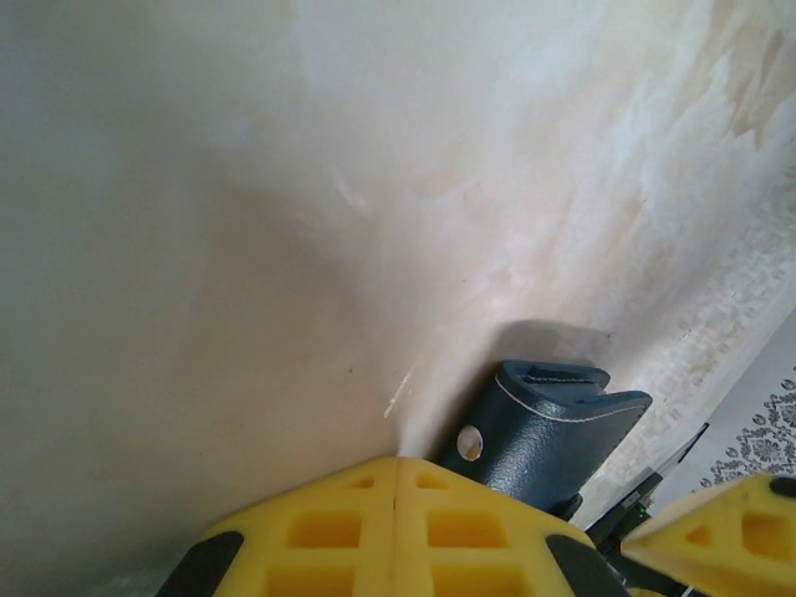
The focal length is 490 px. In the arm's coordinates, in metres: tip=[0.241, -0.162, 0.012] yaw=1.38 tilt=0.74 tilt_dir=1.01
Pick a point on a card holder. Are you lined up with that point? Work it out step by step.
Card holder: at (554, 423)
Spot straight below the gripper: (388, 475)
Gap right in the picture ≈ 0.028 m
Gap up in the picture ≈ 0.008 m
Picture right, in the arm's axes = (cos(yaw), sin(yaw)) = (cos(1.38), sin(1.38)) = (0.190, 0.982)
Picture up, in the arm's axes = (-sin(yaw), cos(yaw)) = (-0.982, 0.190)
Move = gap right × picture right + gap up × picture up = 0.028 × (0.190, 0.982) + 0.008 × (-0.982, 0.190) = (-0.003, 0.029) m
New position = tip + move = (0.241, -0.162) + (-0.003, 0.029) = (0.238, -0.133) m
Distance to move = √((-0.003)² + 0.029²) = 0.029 m
Lined up (within 0.02 m)? 0.029 ≥ 0.02, so no
